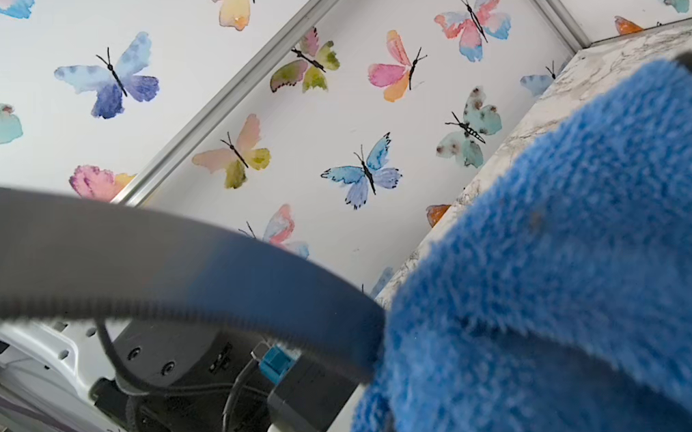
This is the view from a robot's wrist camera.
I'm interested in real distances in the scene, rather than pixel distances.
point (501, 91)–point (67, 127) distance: 716 millimetres
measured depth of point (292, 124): 802 millimetres
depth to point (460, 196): 850 millimetres
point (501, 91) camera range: 819 millimetres
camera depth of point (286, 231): 832 millimetres
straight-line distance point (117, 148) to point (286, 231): 284 millimetres
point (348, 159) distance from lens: 821 millimetres
